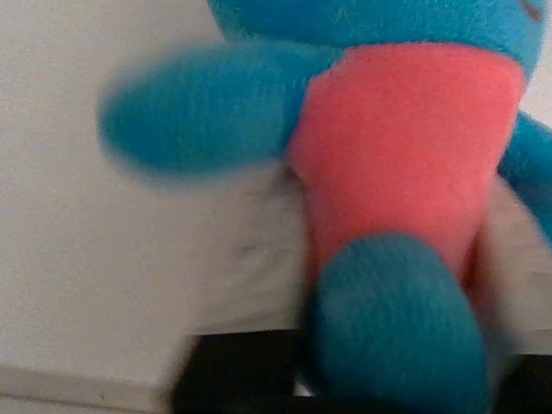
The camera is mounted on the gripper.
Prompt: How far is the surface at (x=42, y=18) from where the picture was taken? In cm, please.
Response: Approximately 22 cm

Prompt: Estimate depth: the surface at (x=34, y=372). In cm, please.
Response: Approximately 19 cm

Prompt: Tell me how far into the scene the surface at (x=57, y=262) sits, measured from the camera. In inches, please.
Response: Approximately 8 in

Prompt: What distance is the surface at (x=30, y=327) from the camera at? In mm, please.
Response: Approximately 193 mm

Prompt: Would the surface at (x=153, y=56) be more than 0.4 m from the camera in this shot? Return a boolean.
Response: False

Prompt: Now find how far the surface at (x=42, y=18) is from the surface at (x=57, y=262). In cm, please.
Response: Approximately 11 cm

